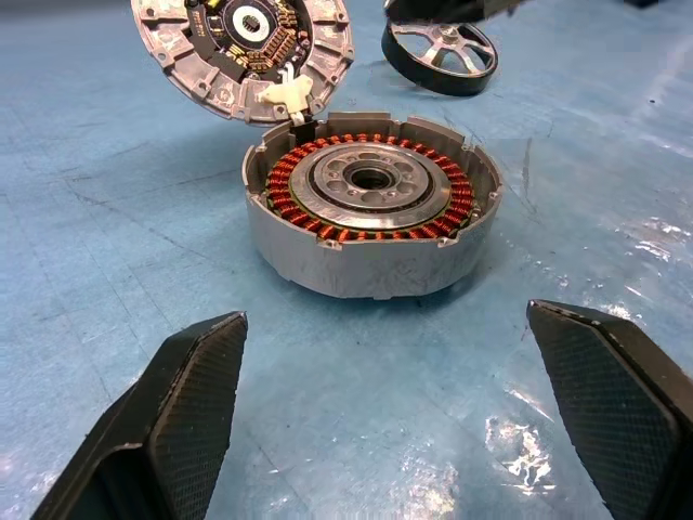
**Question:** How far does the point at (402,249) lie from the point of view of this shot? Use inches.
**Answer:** Somewhere near 4.9 inches.

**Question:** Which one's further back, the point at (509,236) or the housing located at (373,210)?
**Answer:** The point at (509,236), by depth.

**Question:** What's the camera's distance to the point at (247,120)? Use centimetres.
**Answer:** 17.2 centimetres.

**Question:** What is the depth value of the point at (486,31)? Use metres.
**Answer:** The camera is 0.392 metres from the point at (486,31).

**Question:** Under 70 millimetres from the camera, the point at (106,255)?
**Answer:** no

